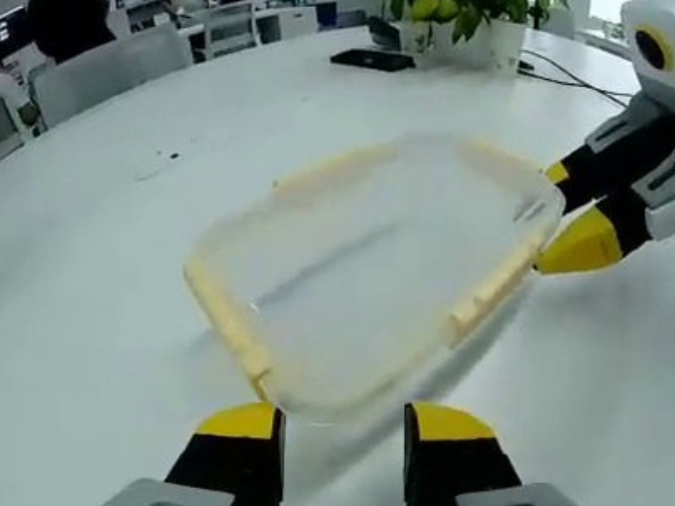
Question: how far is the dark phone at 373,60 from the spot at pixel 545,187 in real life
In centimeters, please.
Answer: Approx. 54.7 cm.

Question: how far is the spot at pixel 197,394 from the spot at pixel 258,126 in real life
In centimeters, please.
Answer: Approx. 34.2 cm.

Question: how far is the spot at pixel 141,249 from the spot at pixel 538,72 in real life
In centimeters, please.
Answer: Approx. 79.5 cm.

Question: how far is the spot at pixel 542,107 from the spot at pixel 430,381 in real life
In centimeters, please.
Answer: Approx. 47.4 cm.

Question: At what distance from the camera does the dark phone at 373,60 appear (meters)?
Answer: Approx. 0.604 m.

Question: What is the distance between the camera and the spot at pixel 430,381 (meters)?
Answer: Approx. 0.166 m.

